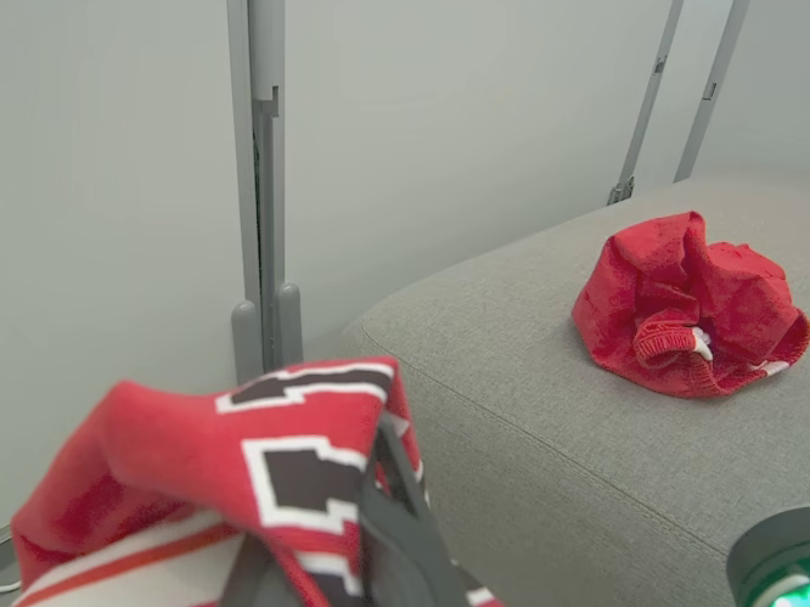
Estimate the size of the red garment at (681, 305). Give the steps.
True size ≈ 17.4 cm
Opposite edges: (598, 264), (794, 362)
Apparent size = √((794 − 598)² + (362 − 264)²) = 219 px
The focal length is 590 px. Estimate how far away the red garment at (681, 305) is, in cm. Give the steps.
Depth = focal length × true size / apparent size = 590 × 17.4 / 219 = 46.9 cm
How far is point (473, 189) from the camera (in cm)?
106.6
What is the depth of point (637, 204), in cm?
87.2
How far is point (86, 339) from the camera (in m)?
0.660
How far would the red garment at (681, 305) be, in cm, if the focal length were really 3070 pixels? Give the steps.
Depth = focal length × true size / apparent size = 3070 × 17.4 / 219 = 243.9 cm
